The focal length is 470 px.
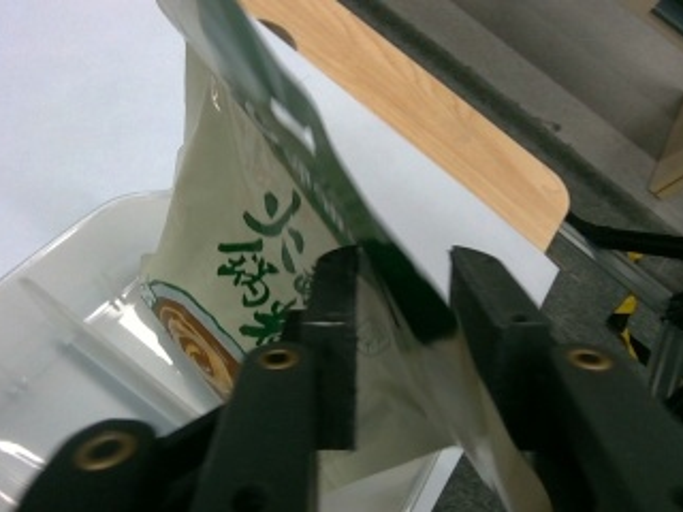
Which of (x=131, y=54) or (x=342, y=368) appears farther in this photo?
(x=131, y=54)

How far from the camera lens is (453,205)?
28.8 cm

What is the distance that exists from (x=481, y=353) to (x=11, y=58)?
0.293 m

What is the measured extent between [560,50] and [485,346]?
5.376 ft

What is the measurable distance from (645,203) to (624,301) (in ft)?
1.064

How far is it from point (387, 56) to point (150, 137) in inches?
7.66

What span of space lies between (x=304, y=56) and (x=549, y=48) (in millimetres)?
1367

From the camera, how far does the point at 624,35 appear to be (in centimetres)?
154.5

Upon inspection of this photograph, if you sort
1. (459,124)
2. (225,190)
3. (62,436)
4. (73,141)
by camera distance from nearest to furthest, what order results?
(225,190) < (62,436) < (73,141) < (459,124)

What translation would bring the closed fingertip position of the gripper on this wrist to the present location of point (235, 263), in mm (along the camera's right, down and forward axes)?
(-48, -4, 41)

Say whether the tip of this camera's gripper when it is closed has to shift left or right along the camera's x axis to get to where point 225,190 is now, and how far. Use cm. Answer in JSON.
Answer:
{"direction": "left", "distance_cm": 5.0}

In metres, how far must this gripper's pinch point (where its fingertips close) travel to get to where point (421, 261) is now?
0.157

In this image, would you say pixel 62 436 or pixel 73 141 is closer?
pixel 62 436

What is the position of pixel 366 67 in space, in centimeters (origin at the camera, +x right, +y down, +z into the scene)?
(1.9, -14.2, 34.7)

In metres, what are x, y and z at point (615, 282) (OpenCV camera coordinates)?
(0.693, 0.067, 1.134)

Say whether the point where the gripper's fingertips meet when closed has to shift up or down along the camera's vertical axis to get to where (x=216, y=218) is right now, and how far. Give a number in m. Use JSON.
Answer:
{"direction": "up", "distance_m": 0.018}

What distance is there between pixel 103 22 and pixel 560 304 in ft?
3.458

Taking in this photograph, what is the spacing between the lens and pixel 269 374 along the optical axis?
0.066 metres

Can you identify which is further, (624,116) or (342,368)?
(624,116)

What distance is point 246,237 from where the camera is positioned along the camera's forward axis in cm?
14.7

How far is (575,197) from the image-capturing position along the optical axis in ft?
3.898

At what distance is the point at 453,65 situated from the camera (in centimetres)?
127.4

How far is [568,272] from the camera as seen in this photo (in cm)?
111.0

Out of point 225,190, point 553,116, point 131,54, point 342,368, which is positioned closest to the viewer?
point 342,368

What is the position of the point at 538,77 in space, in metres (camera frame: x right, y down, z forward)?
(0.586, -0.529, 1.341)

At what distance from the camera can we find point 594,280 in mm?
1120

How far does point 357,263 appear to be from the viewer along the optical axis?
0.311 feet
